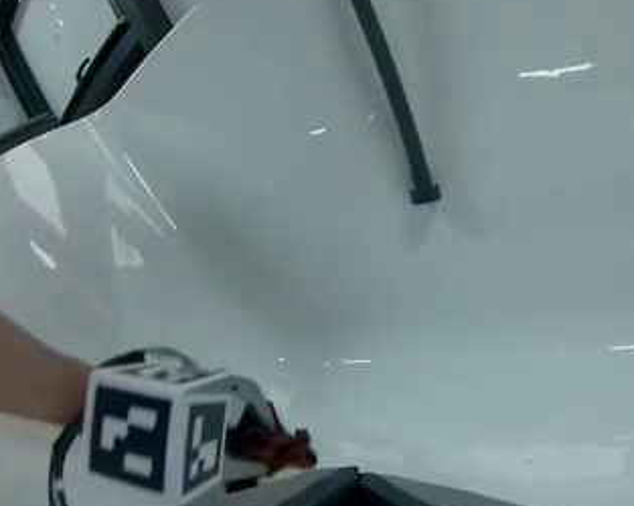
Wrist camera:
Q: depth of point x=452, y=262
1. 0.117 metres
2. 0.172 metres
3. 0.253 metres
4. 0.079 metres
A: 3
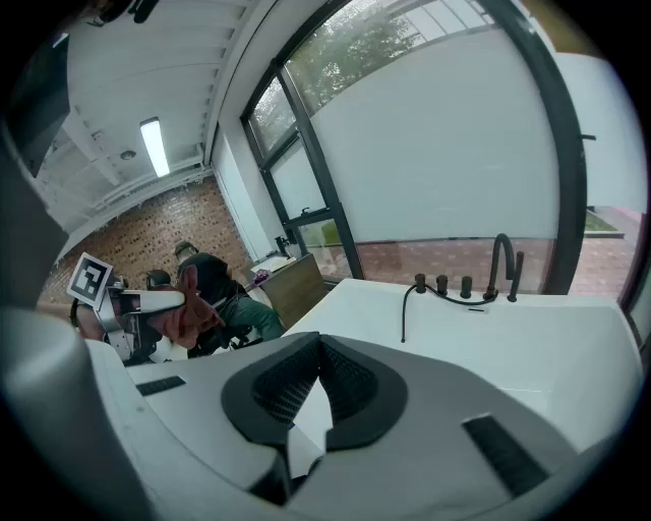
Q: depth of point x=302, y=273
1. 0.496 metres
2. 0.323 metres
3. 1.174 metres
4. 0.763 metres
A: 3
